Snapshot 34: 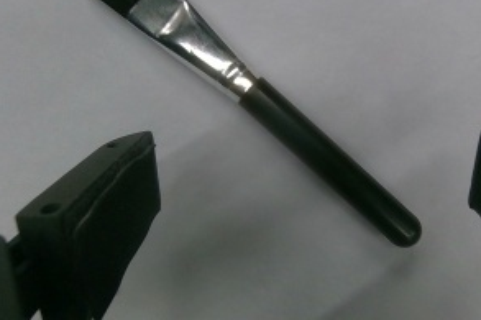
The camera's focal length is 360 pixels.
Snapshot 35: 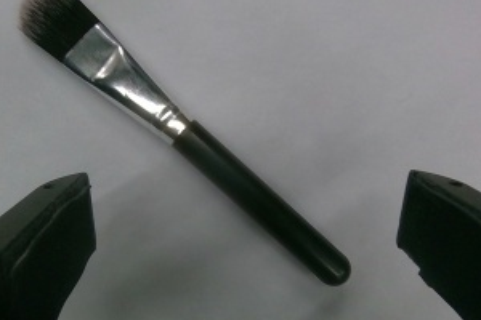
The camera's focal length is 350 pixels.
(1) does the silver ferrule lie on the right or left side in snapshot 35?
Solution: Left.
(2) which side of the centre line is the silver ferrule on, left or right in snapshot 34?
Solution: Left.
